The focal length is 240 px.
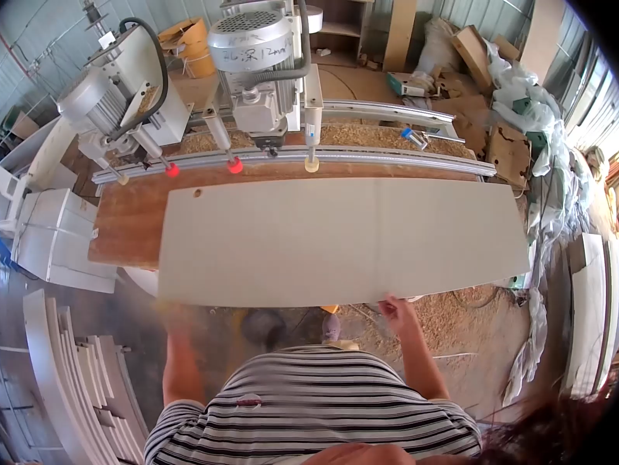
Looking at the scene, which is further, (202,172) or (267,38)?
(202,172)

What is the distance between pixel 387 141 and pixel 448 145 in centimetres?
29.4

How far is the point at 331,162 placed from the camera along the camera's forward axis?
739 millimetres

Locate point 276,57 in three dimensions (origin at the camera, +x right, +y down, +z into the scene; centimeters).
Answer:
(-4.8, -29.3, 31.5)

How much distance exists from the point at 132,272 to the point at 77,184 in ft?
5.902

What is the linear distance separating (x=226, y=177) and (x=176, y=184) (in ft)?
0.646

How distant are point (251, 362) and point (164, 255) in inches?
18.91

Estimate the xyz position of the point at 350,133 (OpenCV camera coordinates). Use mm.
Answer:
(145, -337, 759)

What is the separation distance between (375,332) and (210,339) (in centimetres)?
98.5

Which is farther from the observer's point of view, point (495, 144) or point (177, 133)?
point (495, 144)

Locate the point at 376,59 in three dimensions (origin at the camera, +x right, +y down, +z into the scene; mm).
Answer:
(838, -2014, 2170)

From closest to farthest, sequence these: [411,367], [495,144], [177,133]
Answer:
[411,367] < [177,133] < [495,144]

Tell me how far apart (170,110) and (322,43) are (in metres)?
2.113

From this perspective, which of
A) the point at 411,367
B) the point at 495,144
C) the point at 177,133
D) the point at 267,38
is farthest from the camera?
the point at 495,144

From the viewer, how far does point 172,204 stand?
0.668 m

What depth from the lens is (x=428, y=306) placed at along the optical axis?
1.332 m

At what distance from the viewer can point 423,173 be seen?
0.747 meters

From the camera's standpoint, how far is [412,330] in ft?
1.643

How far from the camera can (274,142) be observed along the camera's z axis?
574mm

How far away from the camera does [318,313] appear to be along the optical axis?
131.7 centimetres

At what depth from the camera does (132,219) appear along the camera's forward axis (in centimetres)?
68.4

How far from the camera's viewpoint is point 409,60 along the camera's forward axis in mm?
1783
